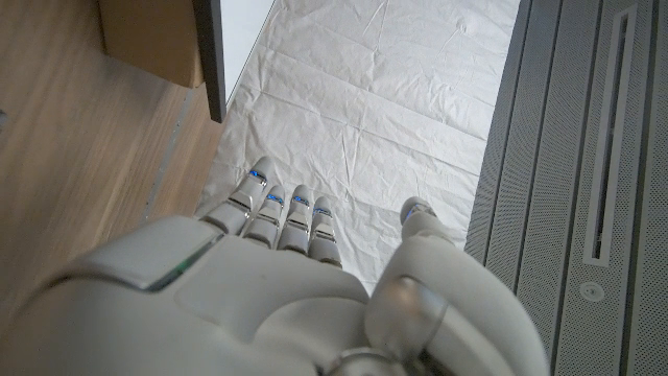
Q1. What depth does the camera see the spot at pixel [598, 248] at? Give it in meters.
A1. 1.023 meters.

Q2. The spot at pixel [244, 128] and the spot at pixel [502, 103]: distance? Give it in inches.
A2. 76.0 inches.

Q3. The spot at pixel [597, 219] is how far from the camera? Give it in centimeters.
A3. 105.3 centimeters.

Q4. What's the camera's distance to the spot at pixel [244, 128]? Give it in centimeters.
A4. 59.2 centimeters.

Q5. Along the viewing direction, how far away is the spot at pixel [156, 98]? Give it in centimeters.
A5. 24.5 centimeters.

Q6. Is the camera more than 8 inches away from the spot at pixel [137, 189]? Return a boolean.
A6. True

